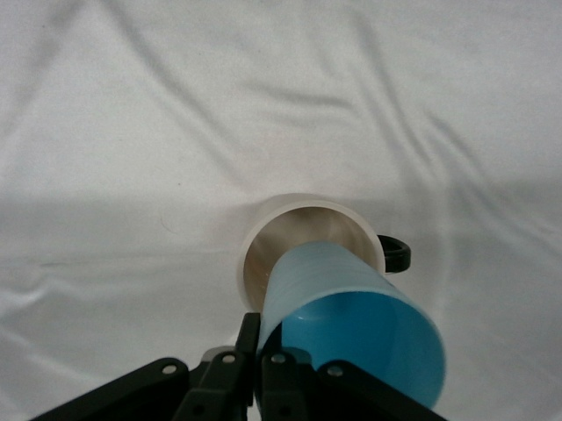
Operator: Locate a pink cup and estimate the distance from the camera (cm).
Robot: No pink cup in view, so I can't say.
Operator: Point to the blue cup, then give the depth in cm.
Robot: x=351, y=307, 21.3 centimeters
